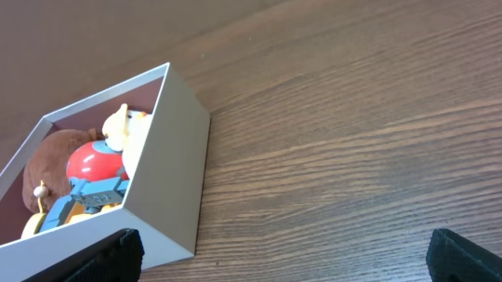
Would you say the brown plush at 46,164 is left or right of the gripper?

Easy: left.

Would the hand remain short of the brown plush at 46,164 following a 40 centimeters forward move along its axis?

No

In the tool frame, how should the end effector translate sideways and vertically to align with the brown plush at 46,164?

You'd move 24.7 centimeters to the left and 8.6 centimeters down.

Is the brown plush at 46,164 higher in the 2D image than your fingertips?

Yes.

